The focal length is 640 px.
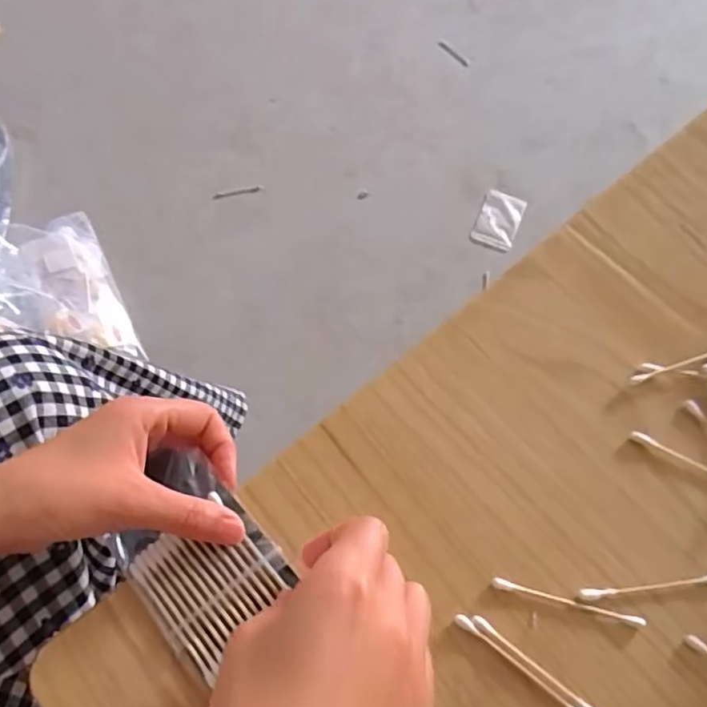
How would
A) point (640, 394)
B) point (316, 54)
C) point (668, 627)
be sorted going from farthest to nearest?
point (316, 54) → point (640, 394) → point (668, 627)

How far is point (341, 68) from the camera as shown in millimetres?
1148

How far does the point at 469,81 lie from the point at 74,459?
107.9cm

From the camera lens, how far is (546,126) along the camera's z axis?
3.650 feet

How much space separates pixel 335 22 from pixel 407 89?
0.590ft

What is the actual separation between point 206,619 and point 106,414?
0.356 feet

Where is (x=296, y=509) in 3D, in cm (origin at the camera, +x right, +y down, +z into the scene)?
(-2.9, 7.9, 31.2)

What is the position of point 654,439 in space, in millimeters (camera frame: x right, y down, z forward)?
(155, 47, 351)

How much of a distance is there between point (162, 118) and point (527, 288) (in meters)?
0.897

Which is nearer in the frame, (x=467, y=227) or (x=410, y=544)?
(x=410, y=544)

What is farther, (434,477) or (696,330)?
(696,330)

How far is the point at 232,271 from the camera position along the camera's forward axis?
3.078 ft

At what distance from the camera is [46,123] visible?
1.044m

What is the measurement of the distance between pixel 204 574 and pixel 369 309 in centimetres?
66.6

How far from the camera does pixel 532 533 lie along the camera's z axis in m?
0.321

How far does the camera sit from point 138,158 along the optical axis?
1.051 metres

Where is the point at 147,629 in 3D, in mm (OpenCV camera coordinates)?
(-97, 131, 281)

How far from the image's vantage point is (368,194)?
1.042 meters

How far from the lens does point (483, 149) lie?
43.75 inches

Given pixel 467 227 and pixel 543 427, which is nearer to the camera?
pixel 543 427

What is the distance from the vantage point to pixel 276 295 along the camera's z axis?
92.9 cm

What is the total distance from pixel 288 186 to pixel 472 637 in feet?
2.775

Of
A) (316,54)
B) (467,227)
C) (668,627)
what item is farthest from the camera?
(316,54)
